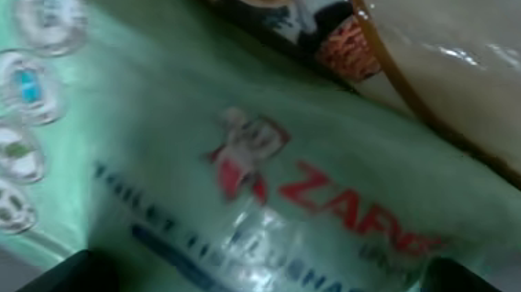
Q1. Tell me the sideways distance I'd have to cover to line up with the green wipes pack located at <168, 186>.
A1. Left 0.016 m.

